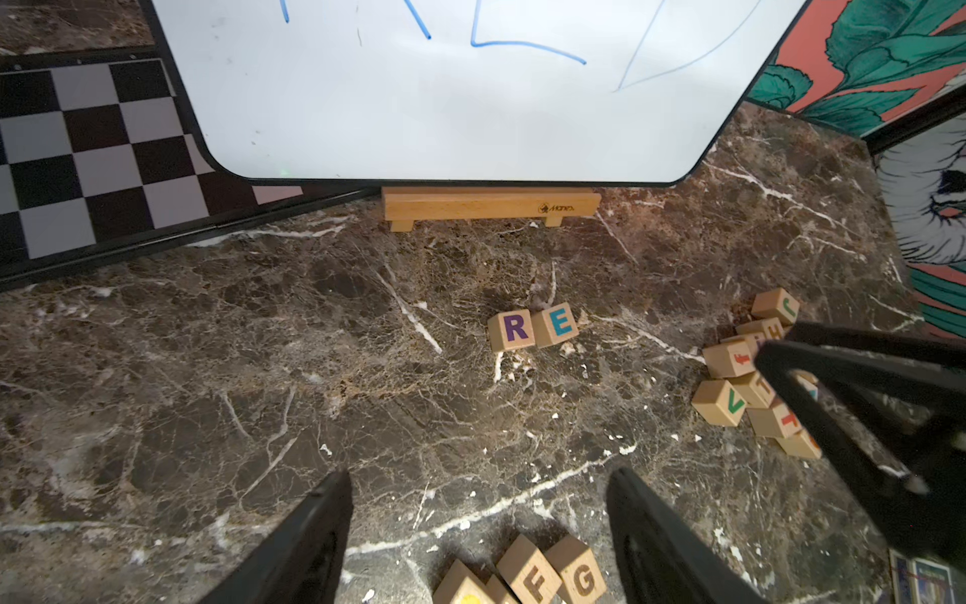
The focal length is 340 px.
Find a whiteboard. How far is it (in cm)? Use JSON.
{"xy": [478, 91], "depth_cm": 23.0}
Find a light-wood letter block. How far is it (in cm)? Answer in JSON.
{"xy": [571, 560], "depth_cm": 25.1}
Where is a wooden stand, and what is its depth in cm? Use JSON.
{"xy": [414, 204], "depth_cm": 25.4}
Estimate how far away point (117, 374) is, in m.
0.23
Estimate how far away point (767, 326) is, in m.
0.37
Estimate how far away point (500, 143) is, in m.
0.26
